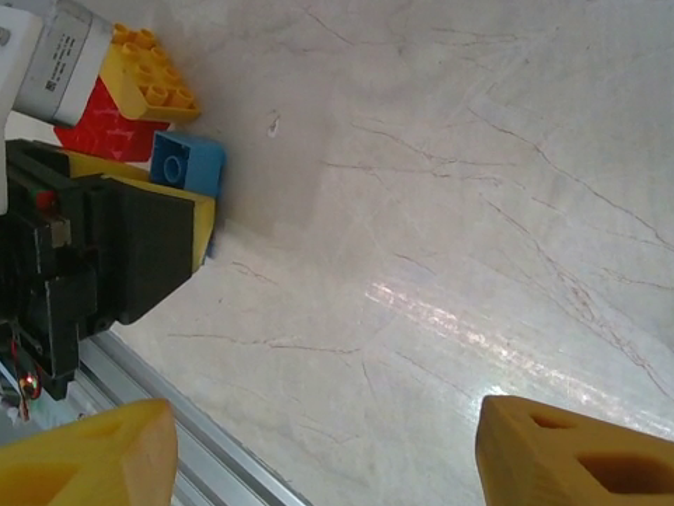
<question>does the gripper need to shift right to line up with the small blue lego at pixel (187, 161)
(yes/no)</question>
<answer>No</answer>
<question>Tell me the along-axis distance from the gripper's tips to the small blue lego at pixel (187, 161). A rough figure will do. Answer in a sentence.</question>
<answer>The small blue lego at pixel (187, 161) lies ahead of the gripper tips, along the gripper axis, by 18cm.</answer>
